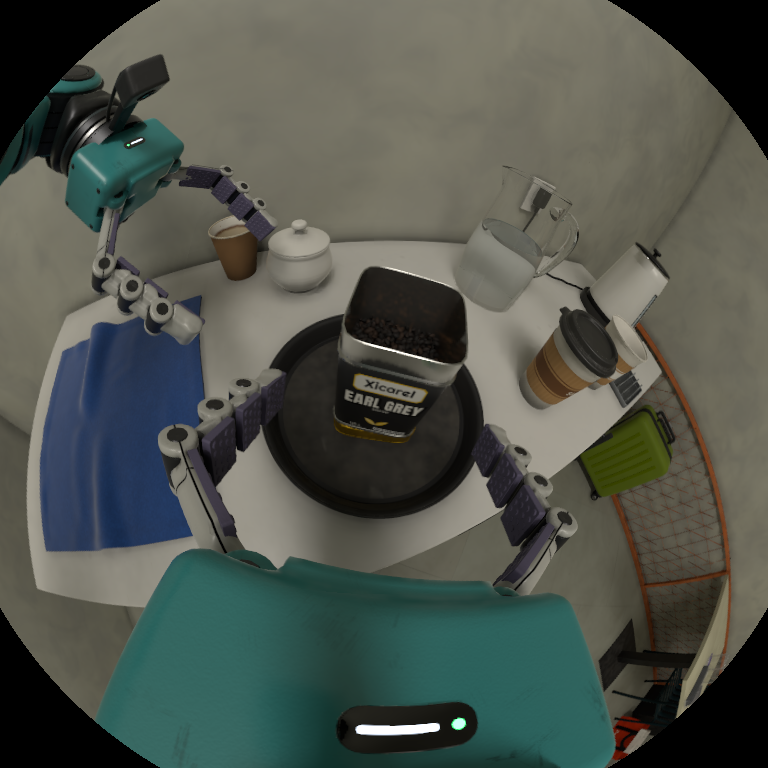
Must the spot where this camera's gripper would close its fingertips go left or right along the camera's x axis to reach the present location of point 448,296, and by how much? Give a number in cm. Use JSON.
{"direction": "right", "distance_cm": 4.7}

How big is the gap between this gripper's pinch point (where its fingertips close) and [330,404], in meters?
0.120

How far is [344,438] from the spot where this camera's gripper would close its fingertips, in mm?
106

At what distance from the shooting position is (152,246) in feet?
0.862

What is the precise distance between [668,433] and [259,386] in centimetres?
164.0

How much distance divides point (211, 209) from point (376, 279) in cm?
31.3

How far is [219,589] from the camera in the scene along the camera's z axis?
26 millimetres

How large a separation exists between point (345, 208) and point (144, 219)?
12.59 inches

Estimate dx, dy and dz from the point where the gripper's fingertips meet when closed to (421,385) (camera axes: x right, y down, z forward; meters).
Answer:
(0.022, -0.017, 0.010)

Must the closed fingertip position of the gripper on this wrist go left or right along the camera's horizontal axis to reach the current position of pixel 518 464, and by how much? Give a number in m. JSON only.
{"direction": "right", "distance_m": 0.063}

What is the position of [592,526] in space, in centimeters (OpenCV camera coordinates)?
(123.0, 84.1, 108.2)

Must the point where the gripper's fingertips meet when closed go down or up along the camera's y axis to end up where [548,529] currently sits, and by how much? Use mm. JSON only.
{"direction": "down", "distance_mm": 34}

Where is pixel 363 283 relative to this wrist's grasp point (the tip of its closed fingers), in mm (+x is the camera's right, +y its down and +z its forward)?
(-15, -89, 30)

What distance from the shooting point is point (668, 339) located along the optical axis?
77.7 centimetres

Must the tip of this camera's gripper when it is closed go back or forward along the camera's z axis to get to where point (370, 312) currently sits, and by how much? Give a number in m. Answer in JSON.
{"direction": "forward", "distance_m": 0.063}

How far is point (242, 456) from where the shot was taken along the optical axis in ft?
0.710

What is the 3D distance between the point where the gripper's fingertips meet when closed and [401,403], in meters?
0.034

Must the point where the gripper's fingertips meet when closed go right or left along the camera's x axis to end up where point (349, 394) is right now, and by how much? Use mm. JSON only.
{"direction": "left", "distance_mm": 24}

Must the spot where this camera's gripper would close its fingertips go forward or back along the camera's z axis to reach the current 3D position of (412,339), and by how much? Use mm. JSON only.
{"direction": "forward", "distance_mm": 61}

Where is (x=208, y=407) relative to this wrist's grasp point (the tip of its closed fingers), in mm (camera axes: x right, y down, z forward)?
(-68, -9, -61)
